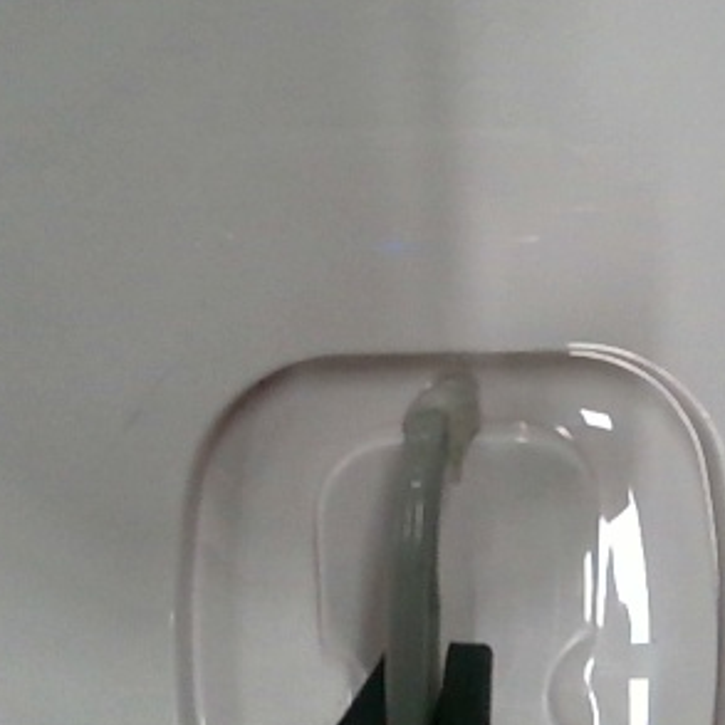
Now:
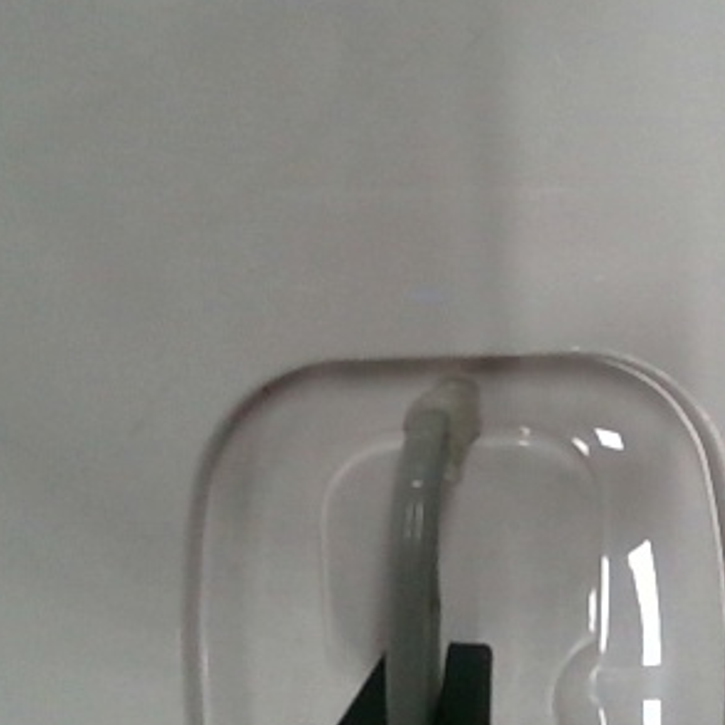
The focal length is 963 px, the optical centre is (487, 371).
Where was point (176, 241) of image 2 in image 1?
[15, 244]
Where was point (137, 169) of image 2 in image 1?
out of view
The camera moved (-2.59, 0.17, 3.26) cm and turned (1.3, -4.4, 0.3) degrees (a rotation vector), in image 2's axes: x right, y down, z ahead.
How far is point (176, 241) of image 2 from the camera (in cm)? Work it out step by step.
Same point in image 1: (15, 244)
Lens distortion: small
Corrected for the turn = (15, 244) rotated by (-1.3, 4.4, -0.3) degrees = (104, 272)
Shift in x = 104 − 176 = -72 px
Pixels from centre = 104 − 487 = -383 px
Depth = (focal length × move right − pixels from centre × move ahead) / shift = (963 × (-2.59) − (-383) × 3.26) / (-72) = (-2494.17 − (-1248.58)) / (-72) = -1245.59 / (-72) = 17.3 cm
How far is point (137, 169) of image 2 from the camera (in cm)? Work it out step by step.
Same point in image 1: out of view, so can't triangulate
Estimated depth ≈ 16.3 cm
